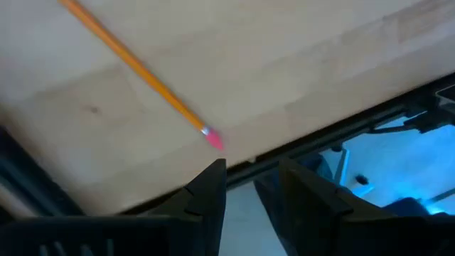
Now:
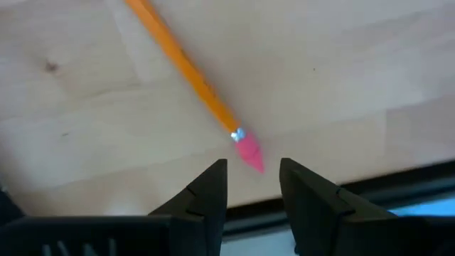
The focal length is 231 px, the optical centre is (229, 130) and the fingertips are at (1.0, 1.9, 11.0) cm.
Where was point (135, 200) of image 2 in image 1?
[147, 185]
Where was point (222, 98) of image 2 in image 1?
[191, 111]
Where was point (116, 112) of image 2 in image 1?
[132, 128]
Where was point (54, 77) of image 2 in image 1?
[97, 114]
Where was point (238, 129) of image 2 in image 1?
[204, 127]
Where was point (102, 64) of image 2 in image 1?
[123, 103]
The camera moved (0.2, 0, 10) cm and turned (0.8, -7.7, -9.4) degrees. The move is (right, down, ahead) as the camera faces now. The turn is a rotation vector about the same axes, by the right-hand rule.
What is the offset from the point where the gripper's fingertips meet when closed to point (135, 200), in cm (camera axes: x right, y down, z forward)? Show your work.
In image 1: (147, 185)
Lens distortion: small
With the camera's turn undone = (147, 185) rotated by (-0.8, 7.7, 9.4) degrees = (173, 175)
Parallax in x = 173 − 135 = 38 px
Pixels from centre = 173 − 229 = -56 px
Depth = (focal length × move right − pixels from centre × move ahead) / parallax = (231 × 0.2 − (-56) × 10) / 38 = (46.2 − (-560)) / 38 = 606.2 / 38 = 16.0 cm
Right of the camera = (x − centre x) × depth / focal length = (135 − 229) × 16.0 / 231 = -6.5 cm
Down from the camera = (y − centre y) × depth / focal length = (200 − 130) × 16.0 / 231 = 4.8 cm
Offset = (right, down, depth) − fingertips = (-6.5, 4.8, 16.0) − (1.0, 1.9, 11.0) = (-7.5, 2.9, 5.0) cm
Between the fingers? no
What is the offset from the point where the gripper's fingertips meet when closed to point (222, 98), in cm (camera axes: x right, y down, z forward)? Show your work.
In image 1: (191, 111)
Lens distortion: small, but the shift is too small to rely on once the turn is undone
Depth by eye ≈ 12.5 cm
Right of the camera = (x − centre x) × depth / focal length = (222 − 229) × 12.5 / 231 = -0.4 cm
Down from the camera = (y − centre y) × depth / focal length = (98 − 130) × 12.5 / 231 = -1.7 cm
Offset = (right, down, depth) − fingertips = (-0.4, -1.7, 12.5) − (1.0, 1.9, 11.0) = (-1.4, -3.6, 1.5) cm
Between the fingers? no
